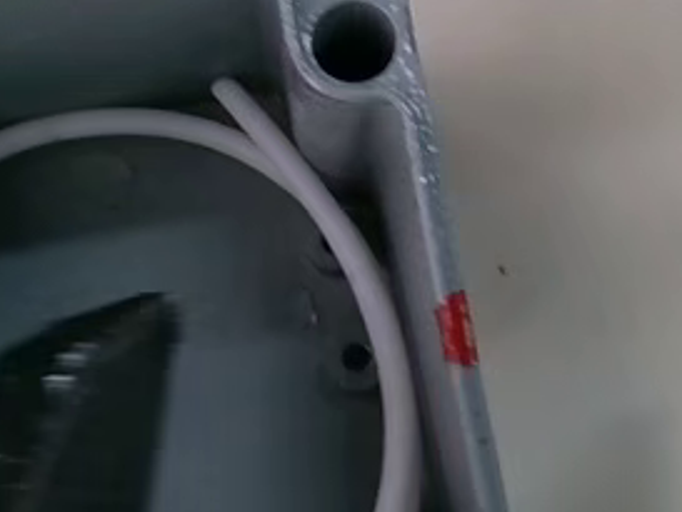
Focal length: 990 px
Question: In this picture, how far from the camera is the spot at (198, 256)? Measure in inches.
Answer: That's 4.8 in.

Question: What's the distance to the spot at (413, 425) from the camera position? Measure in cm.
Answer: 10.6 cm, roughly.

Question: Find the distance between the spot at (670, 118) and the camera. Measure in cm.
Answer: 13.3 cm, roughly.

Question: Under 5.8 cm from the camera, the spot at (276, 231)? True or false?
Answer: False.

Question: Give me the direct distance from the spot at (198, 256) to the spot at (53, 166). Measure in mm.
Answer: That's roughly 21 mm.

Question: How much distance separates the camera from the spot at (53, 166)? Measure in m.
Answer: Close to 0.121 m.

